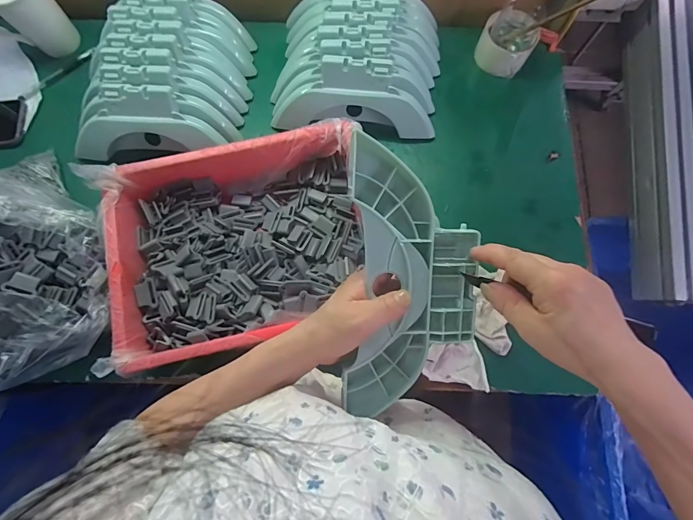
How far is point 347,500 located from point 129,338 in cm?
35.5

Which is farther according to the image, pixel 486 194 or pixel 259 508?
pixel 486 194

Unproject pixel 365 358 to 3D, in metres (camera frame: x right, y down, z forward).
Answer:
(0.016, 0.086, 0.341)

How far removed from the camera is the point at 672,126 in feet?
1.82

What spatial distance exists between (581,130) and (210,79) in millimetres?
1430

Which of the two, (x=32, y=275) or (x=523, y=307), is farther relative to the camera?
(x=32, y=275)

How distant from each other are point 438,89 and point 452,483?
0.58 m

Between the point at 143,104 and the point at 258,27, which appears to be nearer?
the point at 143,104

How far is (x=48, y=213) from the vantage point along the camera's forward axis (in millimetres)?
496

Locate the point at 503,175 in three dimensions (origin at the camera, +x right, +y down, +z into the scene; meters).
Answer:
(0.239, -0.130, 0.584)

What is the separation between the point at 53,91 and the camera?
2.002 feet

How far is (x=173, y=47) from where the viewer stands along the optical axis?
51.7cm

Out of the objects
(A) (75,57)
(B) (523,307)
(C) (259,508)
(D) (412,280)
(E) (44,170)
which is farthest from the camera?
(A) (75,57)

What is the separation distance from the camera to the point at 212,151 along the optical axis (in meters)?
0.51

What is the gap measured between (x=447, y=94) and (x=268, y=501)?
614 mm

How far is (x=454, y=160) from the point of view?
0.59 meters

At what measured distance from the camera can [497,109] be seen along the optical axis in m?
0.61

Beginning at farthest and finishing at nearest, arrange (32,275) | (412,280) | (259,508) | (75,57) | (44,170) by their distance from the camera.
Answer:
1. (75,57)
2. (44,170)
3. (32,275)
4. (412,280)
5. (259,508)

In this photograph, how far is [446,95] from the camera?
628 mm

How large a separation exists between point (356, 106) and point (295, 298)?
302 millimetres

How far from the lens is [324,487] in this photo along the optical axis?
243mm

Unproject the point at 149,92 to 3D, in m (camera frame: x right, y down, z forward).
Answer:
(-0.266, -0.227, 0.503)

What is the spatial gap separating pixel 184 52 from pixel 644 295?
76.5 cm
